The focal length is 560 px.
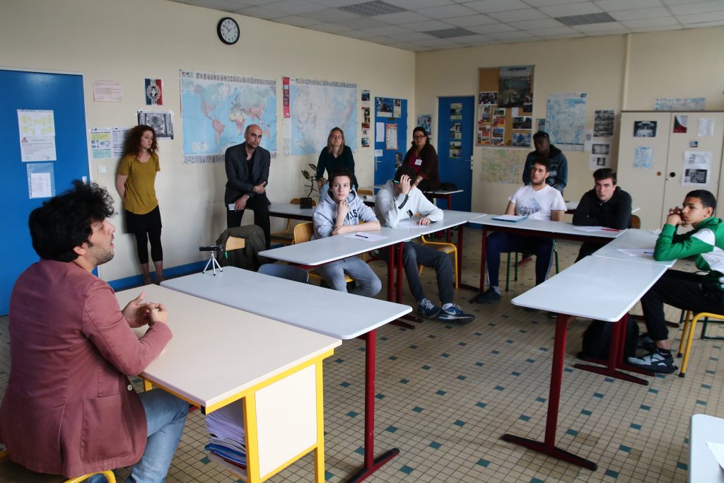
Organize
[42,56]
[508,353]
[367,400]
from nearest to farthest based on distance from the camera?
1. [367,400]
2. [508,353]
3. [42,56]

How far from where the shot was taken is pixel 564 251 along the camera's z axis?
7062 millimetres

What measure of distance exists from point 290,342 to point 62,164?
380 cm

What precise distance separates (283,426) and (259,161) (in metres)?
4.22

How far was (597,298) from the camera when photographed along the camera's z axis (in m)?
2.67

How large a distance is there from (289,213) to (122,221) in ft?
5.19

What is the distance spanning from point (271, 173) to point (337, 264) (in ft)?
10.3

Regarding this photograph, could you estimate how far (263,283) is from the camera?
2.86m

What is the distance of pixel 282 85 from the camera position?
6.70 m

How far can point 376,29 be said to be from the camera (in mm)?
6992

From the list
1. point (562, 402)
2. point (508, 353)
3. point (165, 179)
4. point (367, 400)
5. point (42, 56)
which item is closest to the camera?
point (367, 400)

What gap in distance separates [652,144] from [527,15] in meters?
2.25

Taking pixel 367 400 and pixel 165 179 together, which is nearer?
pixel 367 400

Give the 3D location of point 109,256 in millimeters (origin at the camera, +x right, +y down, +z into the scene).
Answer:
(-806, 47, 1771)

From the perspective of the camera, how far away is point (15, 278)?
464 cm

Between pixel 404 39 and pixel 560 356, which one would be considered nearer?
pixel 560 356

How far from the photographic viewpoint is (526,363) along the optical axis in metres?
3.69

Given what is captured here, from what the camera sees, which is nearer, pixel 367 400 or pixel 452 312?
pixel 367 400

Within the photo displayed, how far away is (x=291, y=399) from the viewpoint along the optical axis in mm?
1896

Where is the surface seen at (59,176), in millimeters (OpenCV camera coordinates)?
(-2631, -565, 4820)

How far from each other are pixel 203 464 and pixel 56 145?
135 inches

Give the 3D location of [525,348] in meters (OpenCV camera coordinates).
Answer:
(1.17, 0.76, 3.96)

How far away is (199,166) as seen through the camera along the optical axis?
233 inches
